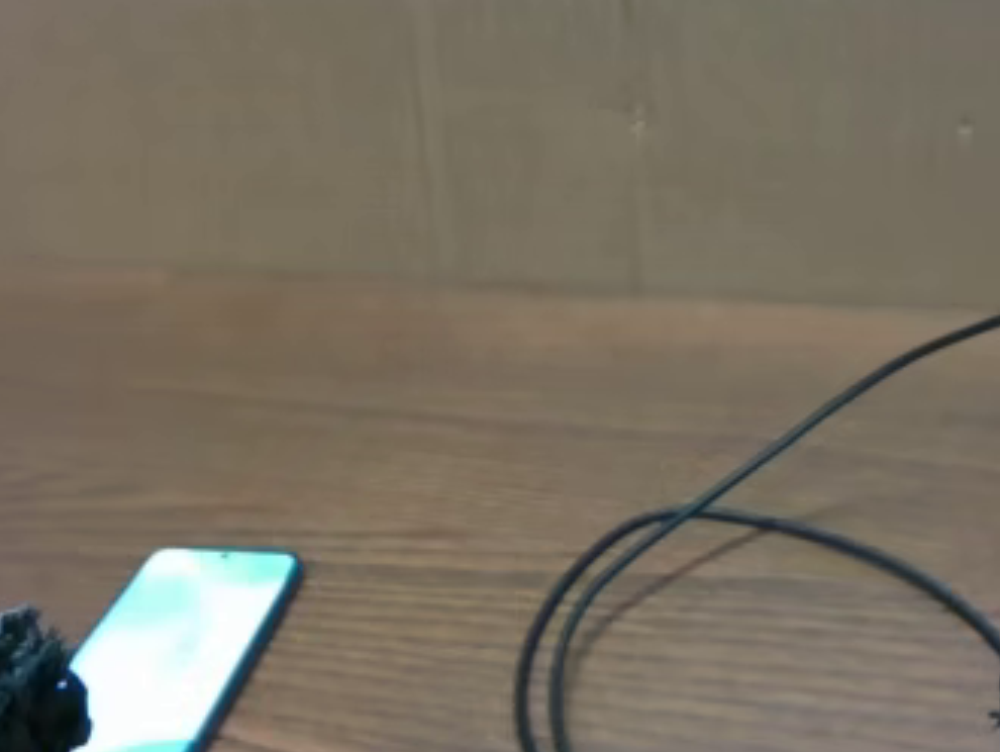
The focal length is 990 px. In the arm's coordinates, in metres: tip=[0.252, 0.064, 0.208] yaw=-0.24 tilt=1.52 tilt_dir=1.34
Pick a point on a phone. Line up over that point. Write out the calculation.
Phone: pixel (177, 644)
Where the gripper would land: below the picture
Error right in the picture ≈ -0.174 m
Error up in the picture ≈ 0.220 m
Picture right, in the arm's axes = (cos(yaw), sin(yaw)) = (cos(-0.24), sin(-0.24)) = (0.971, -0.238)
Picture up, in the arm's axes = (-sin(yaw), cos(yaw)) = (0.238, 0.971)
Move = error right × picture right + error up × picture up = -0.174 × (0.971, -0.238) + 0.220 × (0.238, 0.971) = (-0.117, 0.255) m
Target = tip + move = (0.252, 0.064) + (-0.117, 0.255) = (0.135, 0.319) m
Length of the move = √((-0.117)² + 0.255²) = 0.281 m
Lined up already (within 0.02 m)? 0.281 ≥ 0.02, so no
